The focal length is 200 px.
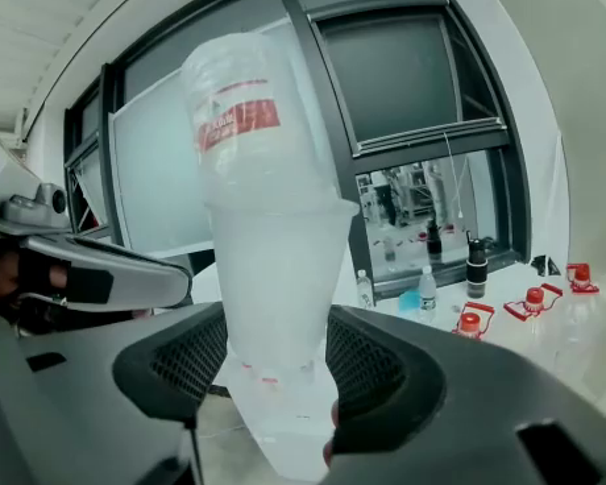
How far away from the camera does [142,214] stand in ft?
3.876

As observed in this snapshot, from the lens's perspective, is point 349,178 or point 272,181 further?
point 349,178

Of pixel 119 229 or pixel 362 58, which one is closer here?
pixel 362 58

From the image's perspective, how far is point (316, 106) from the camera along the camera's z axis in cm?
83.3

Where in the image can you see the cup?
[277,277]

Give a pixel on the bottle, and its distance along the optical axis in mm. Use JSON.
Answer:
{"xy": [241, 111], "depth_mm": 281}

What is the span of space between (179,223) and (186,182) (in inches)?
10.75

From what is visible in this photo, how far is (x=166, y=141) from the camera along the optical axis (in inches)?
39.69

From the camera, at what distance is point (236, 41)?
0.251 metres

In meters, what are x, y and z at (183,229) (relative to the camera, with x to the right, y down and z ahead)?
(-0.762, -0.064, 1.141)

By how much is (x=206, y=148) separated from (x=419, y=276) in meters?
1.082

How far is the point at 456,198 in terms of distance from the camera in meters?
1.036

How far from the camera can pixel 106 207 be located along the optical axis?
111.8 cm

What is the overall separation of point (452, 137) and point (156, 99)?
1.805 m

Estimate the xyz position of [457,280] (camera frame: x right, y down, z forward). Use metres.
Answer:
(0.771, 0.206, 0.881)

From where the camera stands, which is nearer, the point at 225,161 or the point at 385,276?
the point at 225,161

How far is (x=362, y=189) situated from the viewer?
1029 millimetres

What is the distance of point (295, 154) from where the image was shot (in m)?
0.320

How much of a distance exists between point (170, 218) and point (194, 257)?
1.046 feet
